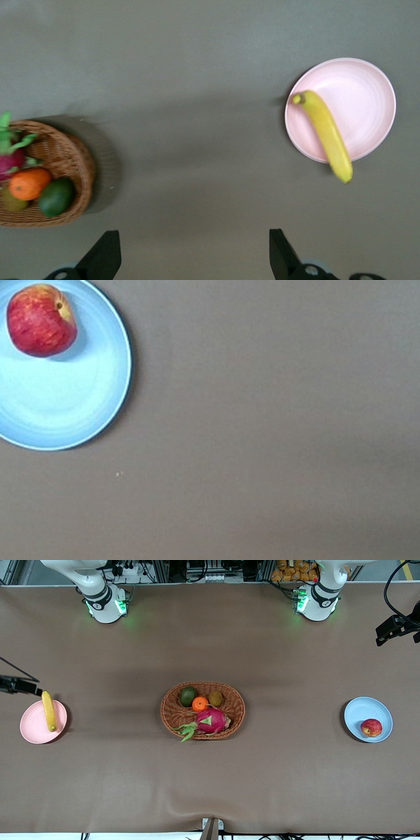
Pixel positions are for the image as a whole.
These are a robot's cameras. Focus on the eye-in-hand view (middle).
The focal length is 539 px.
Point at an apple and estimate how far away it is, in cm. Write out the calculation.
Pixel: (41, 320)
Endpoints: (31, 284), (49, 357)
Apparent span = sqrt((49 - 31)**2 + (357 - 284)**2) = 75 px
True span ~ 7.0 cm
Depth = focal length * true span / apparent span = 539 * 7.0 / 75 = 50.3 cm
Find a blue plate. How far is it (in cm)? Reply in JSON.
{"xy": [52, 404], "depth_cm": 62.1}
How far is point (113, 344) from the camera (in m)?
0.60
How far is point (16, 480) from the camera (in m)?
0.65
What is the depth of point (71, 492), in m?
0.65
